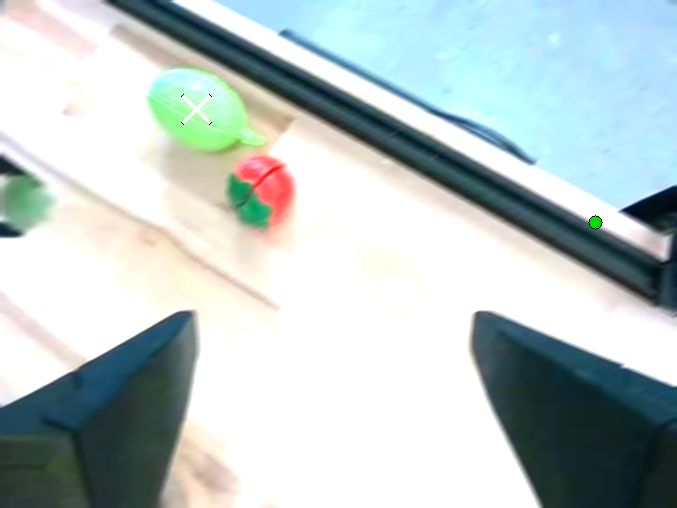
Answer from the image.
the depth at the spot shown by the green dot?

29.8 cm.

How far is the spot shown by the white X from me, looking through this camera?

Somewhere near 29.1 cm.

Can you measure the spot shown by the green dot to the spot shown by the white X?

I'd say 26.2 cm.

